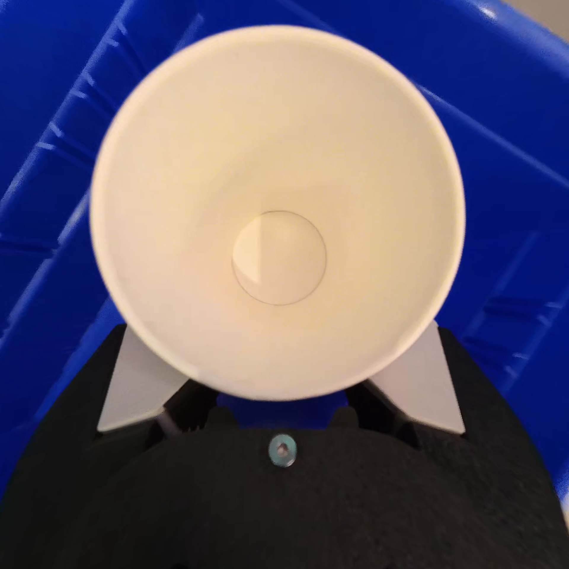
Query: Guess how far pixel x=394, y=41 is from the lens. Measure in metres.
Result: Relative to the camera, pixel x=394, y=41 sits at a depth of 0.083 metres.
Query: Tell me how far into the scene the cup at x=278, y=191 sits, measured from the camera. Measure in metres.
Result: The camera sees the cup at x=278, y=191 at a depth of 0.107 metres.
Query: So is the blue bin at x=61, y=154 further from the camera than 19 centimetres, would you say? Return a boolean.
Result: False
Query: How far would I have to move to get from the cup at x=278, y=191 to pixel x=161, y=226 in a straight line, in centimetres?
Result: As the crow flies, the cup at x=278, y=191 to pixel x=161, y=226 is 5.4 centimetres.
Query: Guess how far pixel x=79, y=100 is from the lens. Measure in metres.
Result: The z-distance from the camera to pixel x=79, y=100 is 0.093 metres.
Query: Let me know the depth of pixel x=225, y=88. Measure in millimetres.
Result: Pixel x=225, y=88 is at a depth of 62 millimetres.
